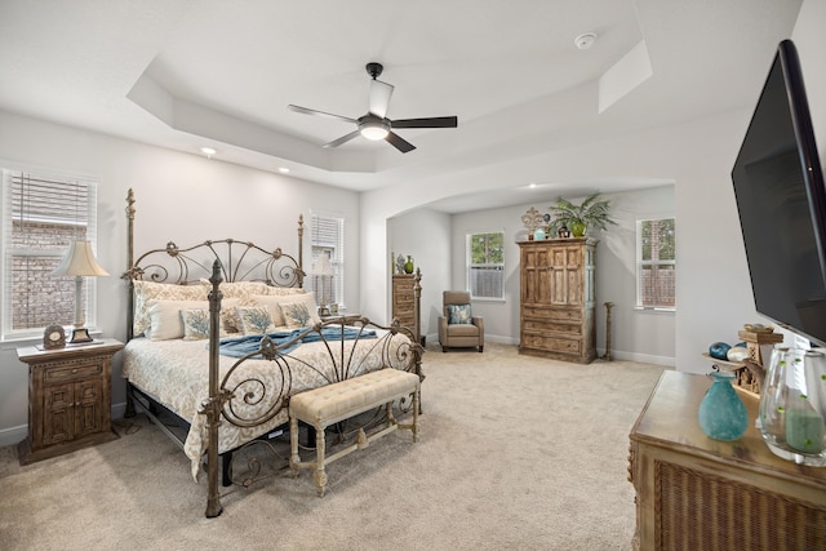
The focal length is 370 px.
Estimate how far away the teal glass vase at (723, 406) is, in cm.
125.1
